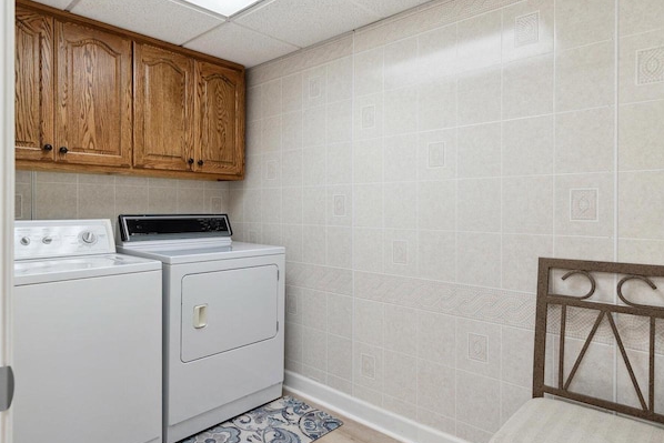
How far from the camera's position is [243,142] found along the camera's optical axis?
9.79 feet

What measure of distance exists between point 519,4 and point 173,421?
8.11 feet

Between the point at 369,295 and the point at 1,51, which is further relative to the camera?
the point at 369,295

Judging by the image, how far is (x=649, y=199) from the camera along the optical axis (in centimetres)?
149

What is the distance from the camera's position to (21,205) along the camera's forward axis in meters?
2.27

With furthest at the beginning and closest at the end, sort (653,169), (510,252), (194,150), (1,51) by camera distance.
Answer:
(194,150), (510,252), (653,169), (1,51)

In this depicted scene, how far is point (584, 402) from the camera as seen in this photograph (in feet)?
5.13

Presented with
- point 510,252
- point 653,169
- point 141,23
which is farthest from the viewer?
point 141,23

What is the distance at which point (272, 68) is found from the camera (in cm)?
286

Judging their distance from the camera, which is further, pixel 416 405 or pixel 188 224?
pixel 188 224

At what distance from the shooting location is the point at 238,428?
7.46 ft

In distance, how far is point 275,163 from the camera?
285 cm

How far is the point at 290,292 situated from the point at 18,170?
65.0 inches

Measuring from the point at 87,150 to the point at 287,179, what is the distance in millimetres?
1139

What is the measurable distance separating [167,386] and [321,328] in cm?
92

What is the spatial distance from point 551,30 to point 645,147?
0.59 m

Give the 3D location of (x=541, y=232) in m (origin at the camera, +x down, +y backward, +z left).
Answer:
(0.05, -1.73, -0.85)

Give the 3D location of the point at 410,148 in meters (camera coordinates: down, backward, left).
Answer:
(-0.37, -2.14, -0.40)

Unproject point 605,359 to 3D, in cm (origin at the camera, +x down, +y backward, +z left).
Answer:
(51, -158, -102)

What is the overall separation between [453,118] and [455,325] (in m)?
0.97

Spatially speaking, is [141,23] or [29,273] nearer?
[29,273]

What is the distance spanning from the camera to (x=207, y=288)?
2.22 metres

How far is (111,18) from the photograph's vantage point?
219cm
